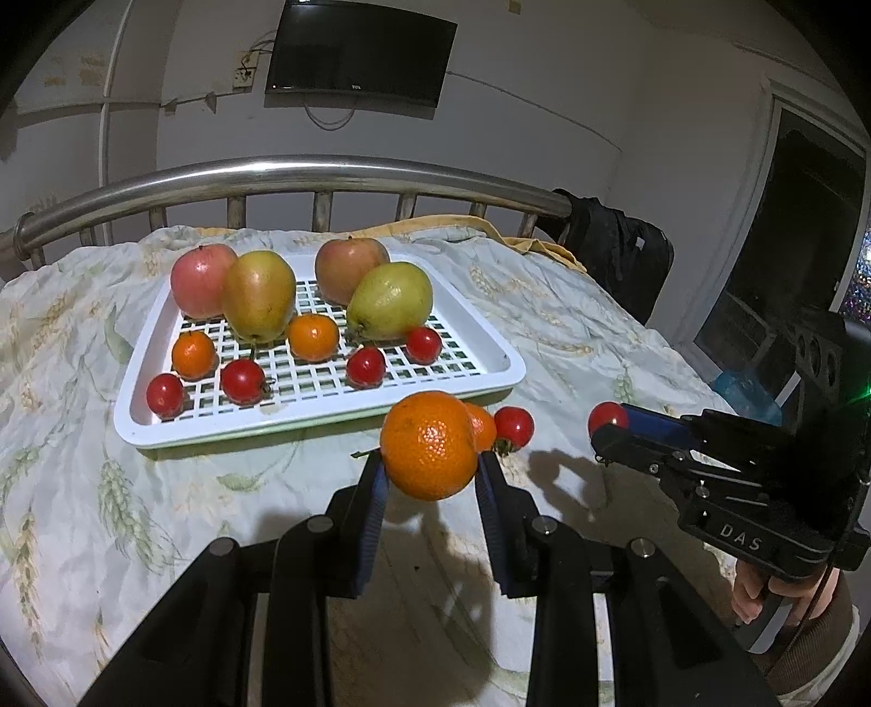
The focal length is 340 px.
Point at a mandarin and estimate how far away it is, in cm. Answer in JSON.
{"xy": [429, 445], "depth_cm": 10.1}
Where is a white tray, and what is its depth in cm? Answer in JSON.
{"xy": [493, 354], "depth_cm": 29.8}
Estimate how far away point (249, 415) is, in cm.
17.3
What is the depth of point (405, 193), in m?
0.500
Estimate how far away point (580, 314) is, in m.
0.456
